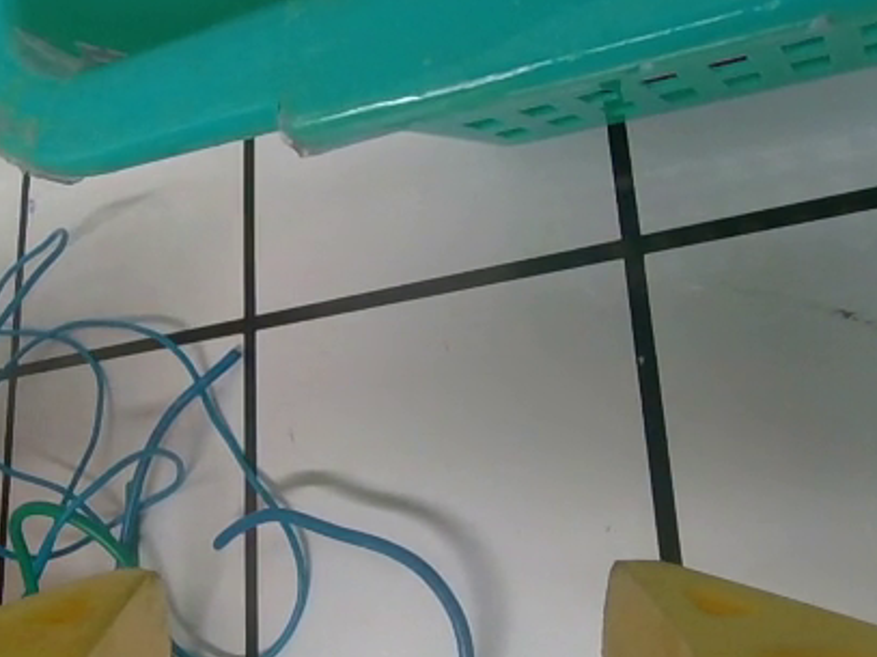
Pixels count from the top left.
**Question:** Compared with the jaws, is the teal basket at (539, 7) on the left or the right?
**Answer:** right

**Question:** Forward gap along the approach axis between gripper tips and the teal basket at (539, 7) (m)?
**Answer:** about 0.008 m

